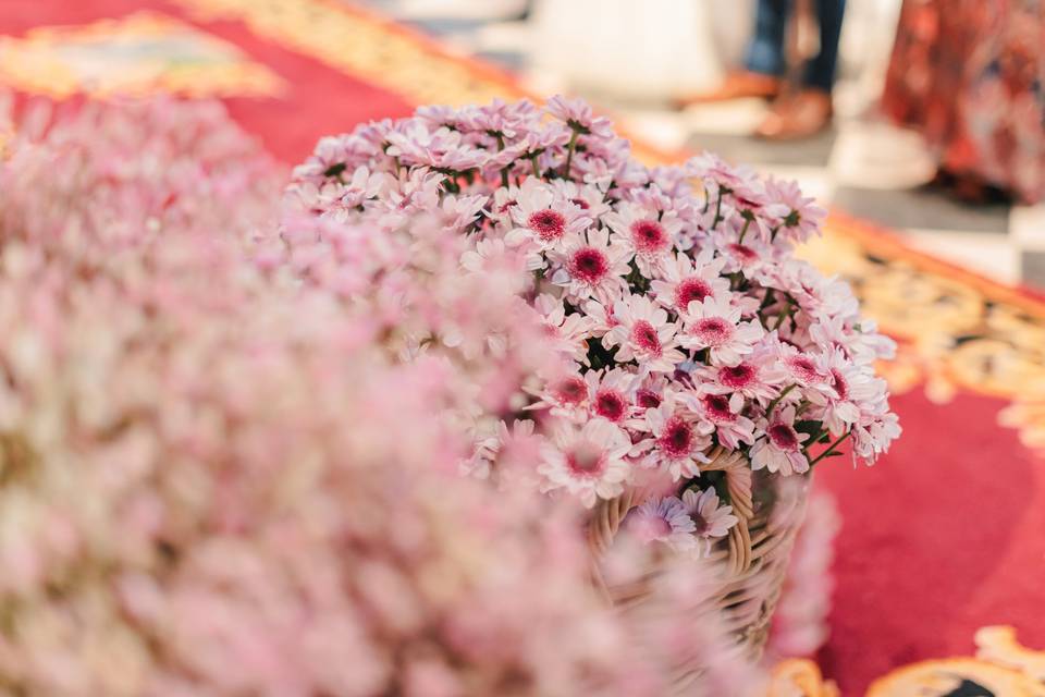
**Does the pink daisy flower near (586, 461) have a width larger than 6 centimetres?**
No.

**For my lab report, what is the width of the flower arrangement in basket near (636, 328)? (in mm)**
~323 millimetres.

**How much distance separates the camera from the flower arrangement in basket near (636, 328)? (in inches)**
~33.7 inches.

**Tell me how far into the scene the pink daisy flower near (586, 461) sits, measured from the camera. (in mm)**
~809 millimetres.

